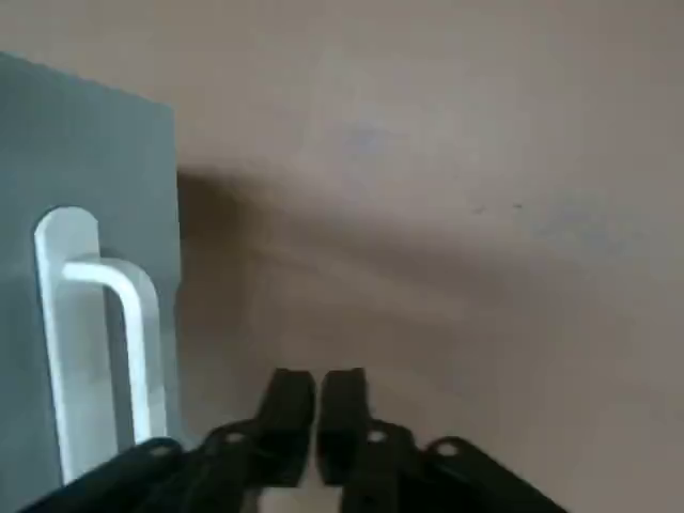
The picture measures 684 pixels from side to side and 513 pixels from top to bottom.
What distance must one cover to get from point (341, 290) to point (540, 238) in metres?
0.191

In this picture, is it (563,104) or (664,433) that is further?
(664,433)

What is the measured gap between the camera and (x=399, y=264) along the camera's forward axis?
397 mm

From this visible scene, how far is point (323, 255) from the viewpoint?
0.405 m

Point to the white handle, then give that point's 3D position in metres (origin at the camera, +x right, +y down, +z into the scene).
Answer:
(143, 331), at (-0.079, 0.028, 0.160)

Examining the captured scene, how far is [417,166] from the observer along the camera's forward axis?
0.377 m

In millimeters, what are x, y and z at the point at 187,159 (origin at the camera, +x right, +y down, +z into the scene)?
(-155, -100, 406)

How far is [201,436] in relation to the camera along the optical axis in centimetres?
46.8

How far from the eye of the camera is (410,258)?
39.4 cm

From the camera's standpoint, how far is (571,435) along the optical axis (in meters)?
0.407

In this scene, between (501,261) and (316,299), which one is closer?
(501,261)

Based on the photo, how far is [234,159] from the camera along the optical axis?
0.399 metres

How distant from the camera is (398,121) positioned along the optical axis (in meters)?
0.371

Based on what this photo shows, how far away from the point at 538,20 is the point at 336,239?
0.831 ft

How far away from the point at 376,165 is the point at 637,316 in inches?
10.89

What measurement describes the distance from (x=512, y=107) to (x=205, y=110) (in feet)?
0.921

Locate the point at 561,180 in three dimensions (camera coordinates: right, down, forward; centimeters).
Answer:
(19.0, -7.1, 36.1)
